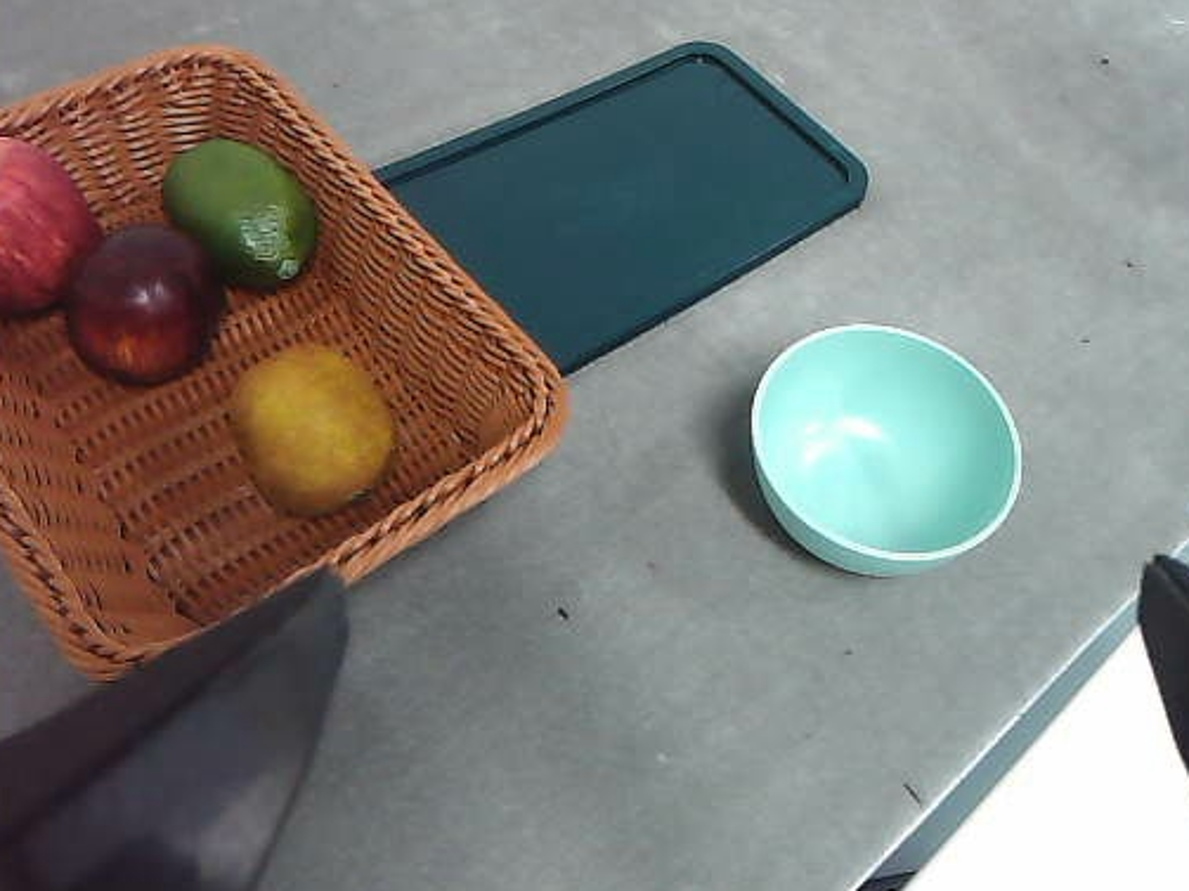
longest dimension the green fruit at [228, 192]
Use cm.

7.4

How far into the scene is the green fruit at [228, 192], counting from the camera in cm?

47.8

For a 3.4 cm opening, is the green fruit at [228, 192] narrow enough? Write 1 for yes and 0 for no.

0

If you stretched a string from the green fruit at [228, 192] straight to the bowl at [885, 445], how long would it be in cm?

32.2

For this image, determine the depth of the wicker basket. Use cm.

43.4

